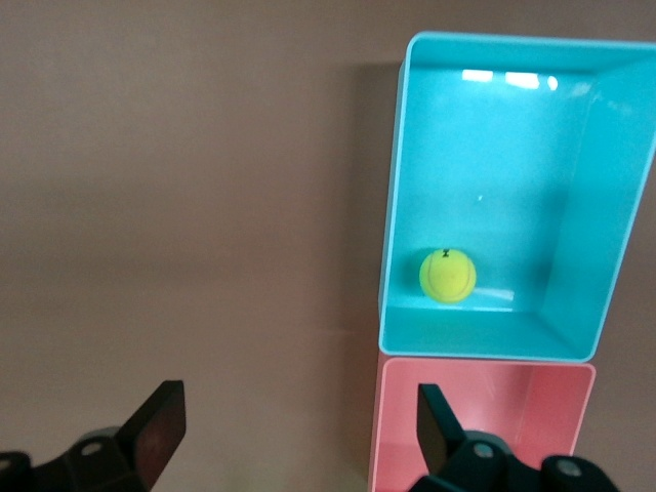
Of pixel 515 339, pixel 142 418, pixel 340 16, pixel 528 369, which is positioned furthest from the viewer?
pixel 528 369

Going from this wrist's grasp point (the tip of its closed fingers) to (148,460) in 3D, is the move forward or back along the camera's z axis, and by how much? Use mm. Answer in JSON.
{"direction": "back", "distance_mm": 44}

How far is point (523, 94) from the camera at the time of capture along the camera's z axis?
1.464 feet

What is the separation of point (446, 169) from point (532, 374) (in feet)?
1.057

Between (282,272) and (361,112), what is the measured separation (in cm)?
21.8

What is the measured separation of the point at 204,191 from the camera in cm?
48.0

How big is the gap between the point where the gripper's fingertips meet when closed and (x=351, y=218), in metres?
0.342

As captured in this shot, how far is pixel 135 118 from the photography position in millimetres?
454

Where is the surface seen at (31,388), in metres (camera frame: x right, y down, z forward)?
(-0.432, 0.204, 0.567)

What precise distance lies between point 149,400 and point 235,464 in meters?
0.562

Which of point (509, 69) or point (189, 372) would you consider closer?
point (509, 69)

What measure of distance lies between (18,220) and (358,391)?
497 mm

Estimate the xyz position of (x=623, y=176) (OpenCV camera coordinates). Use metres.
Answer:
(0.298, -0.072, 0.399)

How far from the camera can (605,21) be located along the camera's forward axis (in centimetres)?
42.0

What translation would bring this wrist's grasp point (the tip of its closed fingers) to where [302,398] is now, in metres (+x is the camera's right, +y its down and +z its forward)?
(-0.029, 0.157, 0.406)

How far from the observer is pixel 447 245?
1.655ft

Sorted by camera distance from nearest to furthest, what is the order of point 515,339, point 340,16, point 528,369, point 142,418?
point 142,418 → point 340,16 → point 515,339 → point 528,369

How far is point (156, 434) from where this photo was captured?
125 mm

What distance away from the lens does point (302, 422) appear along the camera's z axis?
0.583 m

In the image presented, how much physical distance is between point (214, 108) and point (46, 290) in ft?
1.094

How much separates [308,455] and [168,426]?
533 millimetres

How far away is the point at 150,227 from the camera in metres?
0.494

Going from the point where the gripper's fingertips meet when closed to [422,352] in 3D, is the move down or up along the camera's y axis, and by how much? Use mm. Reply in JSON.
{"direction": "down", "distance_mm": 57}

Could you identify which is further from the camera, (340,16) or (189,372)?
(189,372)

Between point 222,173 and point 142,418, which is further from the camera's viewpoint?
point 222,173

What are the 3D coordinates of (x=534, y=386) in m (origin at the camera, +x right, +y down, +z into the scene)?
(0.288, 0.197, 0.556)

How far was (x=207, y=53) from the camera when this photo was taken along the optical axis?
0.433 metres
